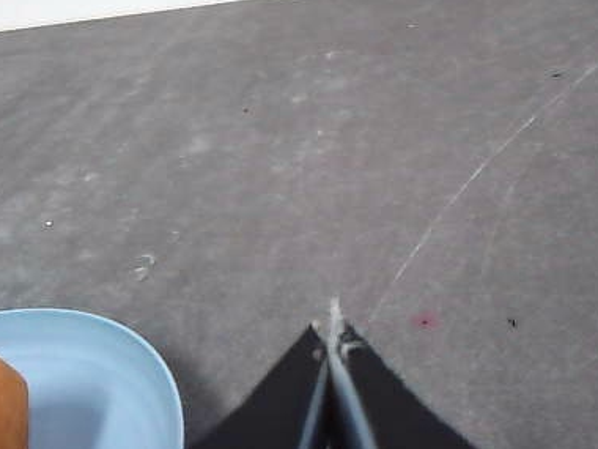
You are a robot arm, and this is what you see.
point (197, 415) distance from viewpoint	0.29 m
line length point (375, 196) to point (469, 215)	0.06 m
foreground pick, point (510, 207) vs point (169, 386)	point (169, 386)
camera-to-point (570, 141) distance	0.41 m
